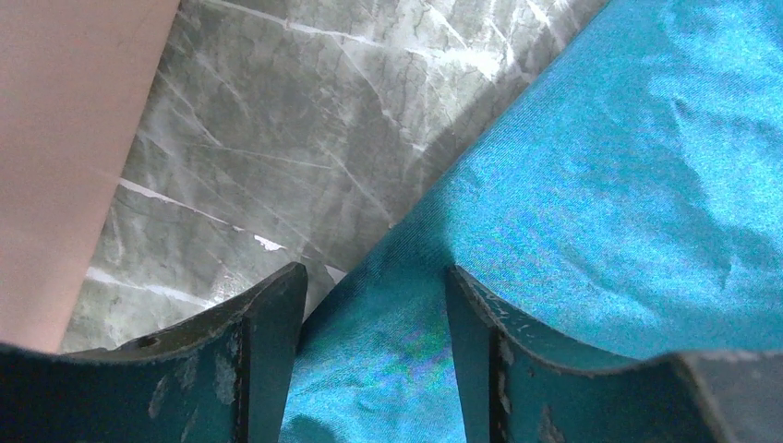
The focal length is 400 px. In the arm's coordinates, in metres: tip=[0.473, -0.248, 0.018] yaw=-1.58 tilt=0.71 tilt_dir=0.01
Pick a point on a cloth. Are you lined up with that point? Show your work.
Cloth: at (605, 209)
Going straight down, the gripper lands at: (374, 270)
Offset right in the picture ~ 0.086 m
Offset up in the picture ~ 0.024 m
Picture right, in the arm's axes = (cos(yaw), sin(yaw)) = (cos(-1.58), sin(-1.58)) = (-0.009, -1.000)
Picture up, in the arm's axes = (-sin(yaw), cos(yaw)) = (1.000, -0.009)
Move = offset right * picture right + offset up * picture up = 0.086 * (-0.009, -1.000) + 0.024 * (1.000, -0.009) = (0.023, -0.086) m
New position = tip + move = (0.473, -0.248) + (0.023, -0.086) = (0.496, -0.334) m
Distance to move = sqrt(0.023**2 + (-0.086)**2) = 0.089 m
Lined up (within 0.02 m)? 0.089 >= 0.02, so no
